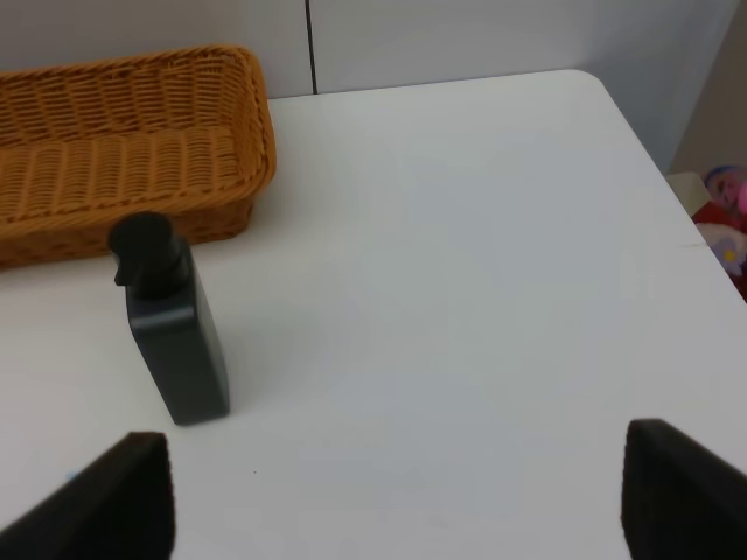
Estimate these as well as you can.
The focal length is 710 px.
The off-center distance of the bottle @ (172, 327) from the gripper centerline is 9.7 centimetres left.
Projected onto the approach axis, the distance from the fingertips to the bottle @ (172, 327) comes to 22.0 centimetres.
